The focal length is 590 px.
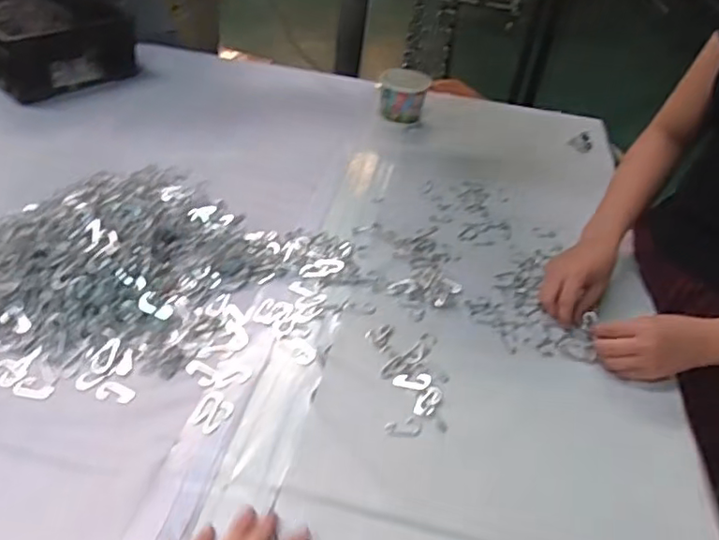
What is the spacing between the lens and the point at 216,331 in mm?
671

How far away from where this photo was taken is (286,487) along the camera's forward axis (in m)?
0.530

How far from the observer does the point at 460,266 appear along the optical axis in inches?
32.11

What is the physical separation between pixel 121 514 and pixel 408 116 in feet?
2.790

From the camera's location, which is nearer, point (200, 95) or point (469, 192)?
point (469, 192)

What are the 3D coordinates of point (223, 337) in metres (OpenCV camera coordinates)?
(-0.155, 0.076, 0.665)

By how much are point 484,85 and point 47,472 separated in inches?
84.27

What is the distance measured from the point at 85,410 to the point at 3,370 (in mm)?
106

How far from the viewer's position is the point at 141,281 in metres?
0.669

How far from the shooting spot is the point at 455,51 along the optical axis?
226.6 cm

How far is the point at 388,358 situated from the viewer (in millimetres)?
668

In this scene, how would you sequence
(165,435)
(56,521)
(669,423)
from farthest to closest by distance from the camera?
(669,423)
(165,435)
(56,521)

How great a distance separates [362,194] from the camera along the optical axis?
93.2cm

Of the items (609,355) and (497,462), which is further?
(609,355)

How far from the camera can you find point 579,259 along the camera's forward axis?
731mm

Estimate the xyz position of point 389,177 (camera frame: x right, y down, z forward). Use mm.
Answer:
(49, -149, 971)

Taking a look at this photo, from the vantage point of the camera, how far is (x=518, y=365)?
0.686 m

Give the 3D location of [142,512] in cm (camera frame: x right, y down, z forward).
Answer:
(-18.6, 20.7, 49.3)

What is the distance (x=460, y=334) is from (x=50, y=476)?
1.492ft

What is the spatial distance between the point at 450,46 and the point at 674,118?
5.027ft

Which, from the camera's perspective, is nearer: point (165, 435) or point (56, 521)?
point (56, 521)

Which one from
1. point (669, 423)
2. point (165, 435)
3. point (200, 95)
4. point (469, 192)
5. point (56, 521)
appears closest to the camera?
point (56, 521)

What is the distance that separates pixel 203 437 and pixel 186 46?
112.1cm
